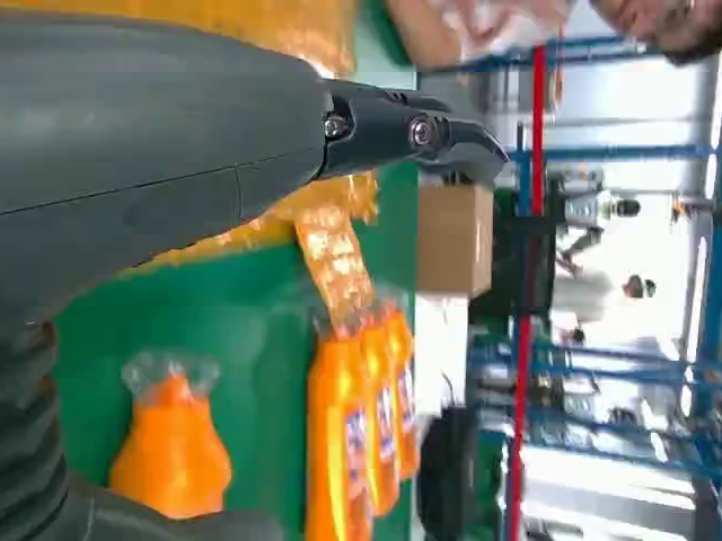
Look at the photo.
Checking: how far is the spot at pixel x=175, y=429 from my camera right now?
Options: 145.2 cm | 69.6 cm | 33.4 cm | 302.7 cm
33.4 cm
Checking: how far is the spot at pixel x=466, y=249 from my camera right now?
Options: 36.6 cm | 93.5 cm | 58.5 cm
93.5 cm
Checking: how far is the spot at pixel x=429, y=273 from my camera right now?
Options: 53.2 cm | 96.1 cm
96.1 cm
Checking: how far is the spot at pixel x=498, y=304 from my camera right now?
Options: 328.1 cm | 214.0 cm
214.0 cm
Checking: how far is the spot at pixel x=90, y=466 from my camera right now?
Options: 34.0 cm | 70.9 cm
34.0 cm
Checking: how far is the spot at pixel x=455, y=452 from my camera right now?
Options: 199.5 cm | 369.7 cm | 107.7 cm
107.7 cm
